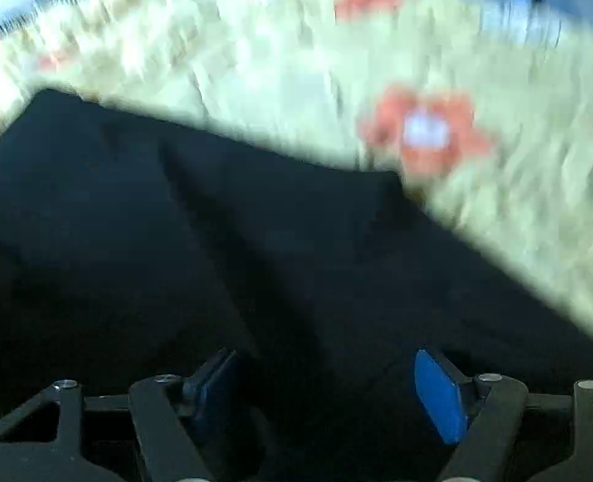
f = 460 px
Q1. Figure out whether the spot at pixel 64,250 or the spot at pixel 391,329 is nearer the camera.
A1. the spot at pixel 391,329

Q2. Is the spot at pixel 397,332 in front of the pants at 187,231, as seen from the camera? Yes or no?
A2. yes

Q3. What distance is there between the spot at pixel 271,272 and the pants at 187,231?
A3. ~43 mm

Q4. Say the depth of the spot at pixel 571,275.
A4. ~189 mm

